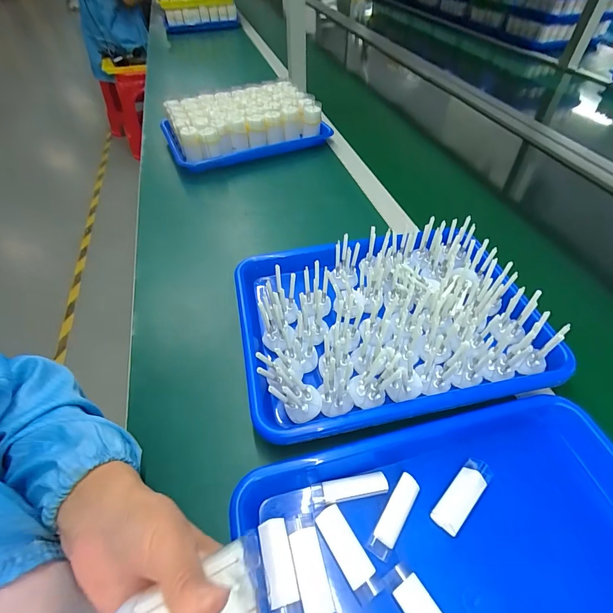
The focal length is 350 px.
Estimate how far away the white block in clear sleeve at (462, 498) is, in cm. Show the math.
Edge pixels: (482, 465), (440, 528)
Real span ≈ 6.5 cm
Apparent span = √((482 - 440)² + (528 - 465)²) = 76 px
Depth = focal length · real span / apparent span = 350 · 6.5 / 76 = 29.9 cm
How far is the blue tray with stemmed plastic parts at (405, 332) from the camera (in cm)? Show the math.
Edge pixels: (249, 398), (569, 327)
Real span ≈ 37.2 cm
Apparent span = √((569 - 249)² + (398 - 327)²) = 328 px
Depth = focal length · real span / apparent span = 350 · 37.2 / 328 = 39.7 cm
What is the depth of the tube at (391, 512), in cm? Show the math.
Edge pixels: (413, 476), (376, 556)
Real span ≈ 7.2 cm
Apparent span = √((413 - 376)² + (556 - 476)²) = 88 px
Depth = focal length · real span / apparent span = 350 · 7.2 / 88 = 28.6 cm
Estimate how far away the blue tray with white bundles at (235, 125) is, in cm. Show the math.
Edge pixels: (165, 139), (322, 110)
Real span ≈ 33.7 cm
Apparent span = √((322 - 165)² + (139 - 110)²) = 160 px
Depth = focal length · real span / apparent span = 350 · 33.7 / 160 = 73.7 cm
